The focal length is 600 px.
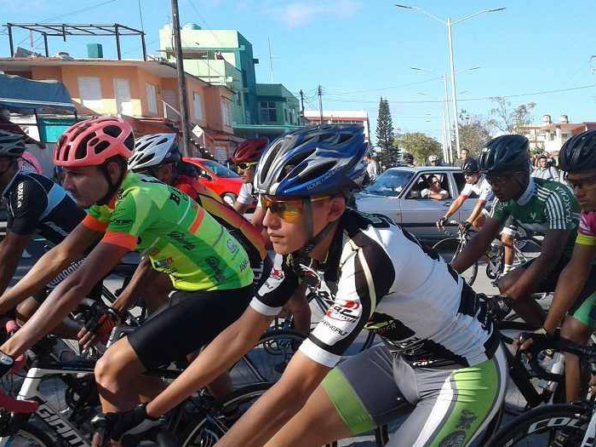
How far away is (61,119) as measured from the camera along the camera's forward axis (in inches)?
746

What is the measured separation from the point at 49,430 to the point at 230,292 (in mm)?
1101

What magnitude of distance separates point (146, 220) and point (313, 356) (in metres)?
1.39

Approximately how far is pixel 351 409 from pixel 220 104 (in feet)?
132

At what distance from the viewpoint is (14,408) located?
2562mm

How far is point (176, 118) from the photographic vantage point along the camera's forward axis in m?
34.9

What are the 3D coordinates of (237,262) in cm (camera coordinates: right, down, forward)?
(-34, 22, 339)

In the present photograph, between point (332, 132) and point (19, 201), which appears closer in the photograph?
point (332, 132)

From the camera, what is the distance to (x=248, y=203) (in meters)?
6.02

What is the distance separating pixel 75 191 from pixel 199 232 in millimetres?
683

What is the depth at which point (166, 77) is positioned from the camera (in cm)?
3497

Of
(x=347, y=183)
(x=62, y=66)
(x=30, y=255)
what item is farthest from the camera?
(x=62, y=66)

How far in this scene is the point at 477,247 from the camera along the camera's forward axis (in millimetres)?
4299

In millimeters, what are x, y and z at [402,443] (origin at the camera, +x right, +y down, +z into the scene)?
(374, 790, 2180)

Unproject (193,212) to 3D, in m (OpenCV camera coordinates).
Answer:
(-0.57, -0.06, 3.27)

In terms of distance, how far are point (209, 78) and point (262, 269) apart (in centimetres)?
4292

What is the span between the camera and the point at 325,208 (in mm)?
2138

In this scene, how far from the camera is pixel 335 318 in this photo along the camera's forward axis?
77.7 inches

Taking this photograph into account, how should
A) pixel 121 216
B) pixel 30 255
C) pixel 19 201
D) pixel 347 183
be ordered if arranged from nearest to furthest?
pixel 347 183, pixel 121 216, pixel 19 201, pixel 30 255

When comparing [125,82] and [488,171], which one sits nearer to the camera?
[488,171]

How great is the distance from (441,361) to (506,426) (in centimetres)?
39

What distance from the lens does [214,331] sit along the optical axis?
10.3 feet
